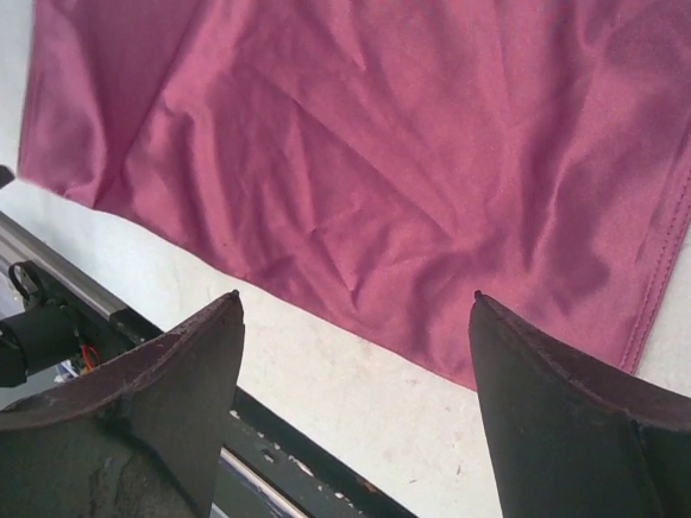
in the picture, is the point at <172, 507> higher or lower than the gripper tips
Lower.

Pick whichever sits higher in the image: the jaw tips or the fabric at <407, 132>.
The fabric at <407, 132>.

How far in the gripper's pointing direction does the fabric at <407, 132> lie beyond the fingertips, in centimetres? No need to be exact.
Approximately 14 centimetres.

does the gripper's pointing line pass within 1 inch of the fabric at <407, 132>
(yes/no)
No.

